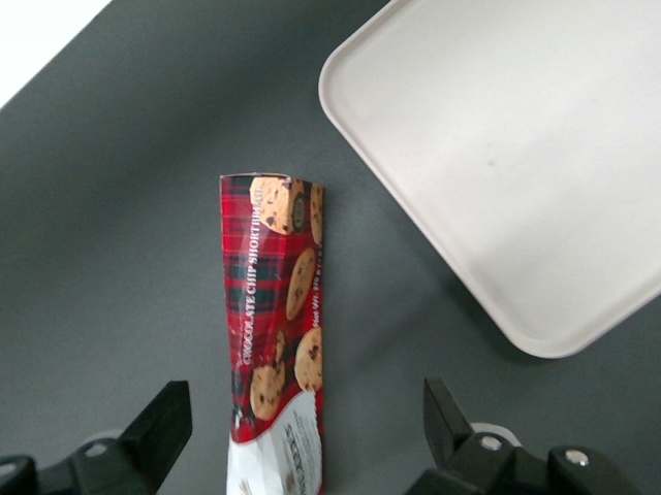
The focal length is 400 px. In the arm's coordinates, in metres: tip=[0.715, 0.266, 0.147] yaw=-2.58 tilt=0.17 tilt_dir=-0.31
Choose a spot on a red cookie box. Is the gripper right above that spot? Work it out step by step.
Red cookie box: pixel (274, 330)
Going straight down, the gripper lands at: (336, 317)
Offset right in the image ≈ -0.027 m
Offset up in the image ≈ 0.008 m (as if seen from straight overhead; perspective puts the point's pixel below the landing spot)
Image right, in the arm's axes = (cos(yaw), sin(yaw)) = (cos(-2.58), sin(-2.58)) = (-0.846, -0.533)
Image up, in the arm's axes = (-sin(yaw), cos(yaw)) = (0.533, -0.846)
Move = offset right × image right + offset up × image up = -0.027 × (-0.846, -0.533) + 0.008 × (0.533, -0.846) = (0.027, 0.008) m
New position = tip + move = (0.715, 0.266) + (0.027, 0.008) = (0.742, 0.274) m
Distance to move = √(0.027² + 0.008²) = 0.028 m
Lined up (within 0.02 m)? 0.028 ≥ 0.02, so no
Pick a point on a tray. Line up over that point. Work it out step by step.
Tray: pixel (516, 165)
Going straight down, the gripper lands at: (336, 317)
Offset right in the image ≈ 0.126 m
Offset up in the image ≈ 0.107 m
Image right, in the arm's axes = (cos(yaw), sin(yaw)) = (cos(-2.58), sin(-2.58)) = (-0.846, -0.533)
Image up, in the arm's axes = (-sin(yaw), cos(yaw)) = (0.533, -0.846)
Move = offset right × image right + offset up × image up = 0.126 × (-0.846, -0.533) + 0.107 × (0.533, -0.846) = (-0.050, -0.158) m
New position = tip + move = (0.715, 0.266) + (-0.050, -0.158) = (0.665, 0.108) m
Distance to move = √((-0.050)² + (-0.158)²) = 0.166 m
Already lined up (within 0.02 m)? 0.166 ≥ 0.02, so no
